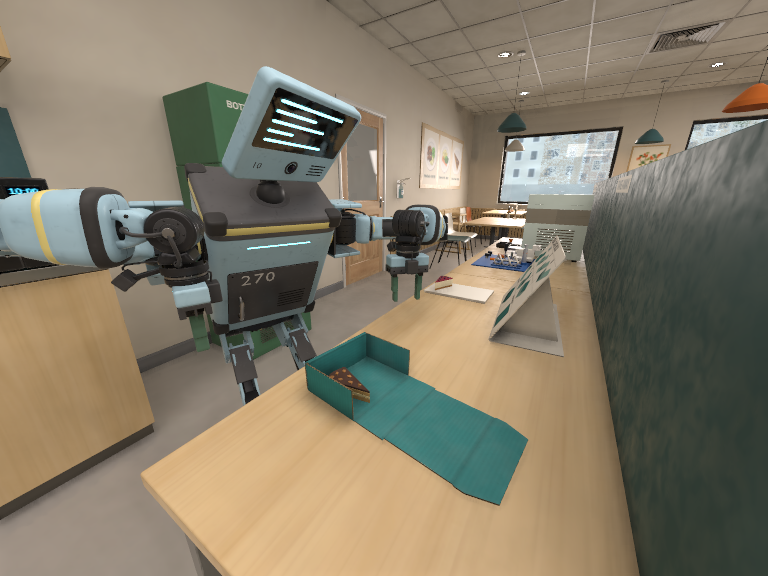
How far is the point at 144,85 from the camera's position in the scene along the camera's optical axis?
171.1 centimetres

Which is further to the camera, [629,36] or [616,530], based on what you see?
[629,36]

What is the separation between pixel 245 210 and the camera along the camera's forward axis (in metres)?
0.706

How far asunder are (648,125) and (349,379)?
7554mm

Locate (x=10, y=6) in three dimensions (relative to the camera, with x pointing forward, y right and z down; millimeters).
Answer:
(1283, -1646, -1240)

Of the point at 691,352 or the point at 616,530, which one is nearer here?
the point at 691,352

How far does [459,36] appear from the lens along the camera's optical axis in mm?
3327

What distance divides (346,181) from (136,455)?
9.649ft

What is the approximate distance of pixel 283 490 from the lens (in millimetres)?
426

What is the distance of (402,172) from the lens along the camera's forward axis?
4.420 meters

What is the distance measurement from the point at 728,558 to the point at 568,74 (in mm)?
5959

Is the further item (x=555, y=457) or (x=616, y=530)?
(x=555, y=457)

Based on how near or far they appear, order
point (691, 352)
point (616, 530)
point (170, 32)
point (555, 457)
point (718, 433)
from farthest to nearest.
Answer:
point (170, 32)
point (555, 457)
point (616, 530)
point (691, 352)
point (718, 433)

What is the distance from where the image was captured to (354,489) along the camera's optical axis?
428 mm

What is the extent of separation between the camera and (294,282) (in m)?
0.939

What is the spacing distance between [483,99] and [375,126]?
3.224m

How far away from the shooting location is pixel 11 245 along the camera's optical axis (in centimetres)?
38.1

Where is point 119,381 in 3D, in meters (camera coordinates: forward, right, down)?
(1.248, -1.134, 0.401)

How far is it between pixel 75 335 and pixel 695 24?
568.9 centimetres

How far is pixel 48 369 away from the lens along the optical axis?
106.1 centimetres

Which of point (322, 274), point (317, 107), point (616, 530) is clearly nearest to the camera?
point (616, 530)

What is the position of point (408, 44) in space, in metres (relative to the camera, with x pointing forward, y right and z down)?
(3.515, 0.296, -2.940)

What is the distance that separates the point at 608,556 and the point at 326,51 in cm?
367.0
